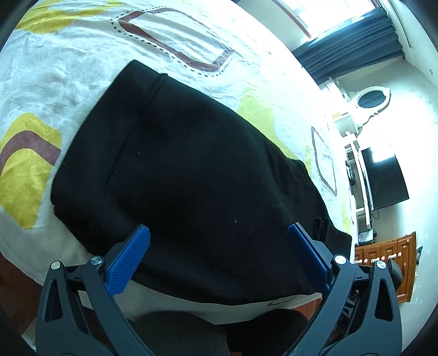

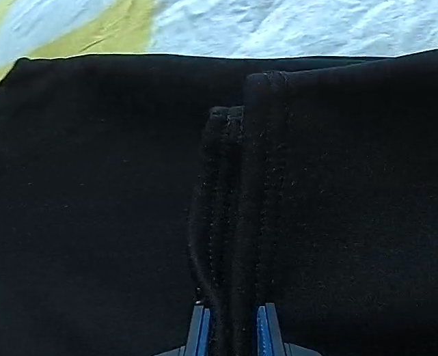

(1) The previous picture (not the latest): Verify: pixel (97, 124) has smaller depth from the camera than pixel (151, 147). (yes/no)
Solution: Yes
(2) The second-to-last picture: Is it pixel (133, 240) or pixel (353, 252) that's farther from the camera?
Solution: Pixel (353, 252)
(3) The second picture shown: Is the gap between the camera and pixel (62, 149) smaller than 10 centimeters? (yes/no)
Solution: No
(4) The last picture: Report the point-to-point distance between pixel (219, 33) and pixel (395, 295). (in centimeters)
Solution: 16.2 centimeters
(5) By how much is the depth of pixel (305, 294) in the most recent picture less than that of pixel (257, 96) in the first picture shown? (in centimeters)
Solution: 18.2 centimeters
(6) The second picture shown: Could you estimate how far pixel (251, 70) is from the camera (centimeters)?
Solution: 18.7 centimeters
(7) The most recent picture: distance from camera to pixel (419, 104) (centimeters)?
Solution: 13.5 centimeters
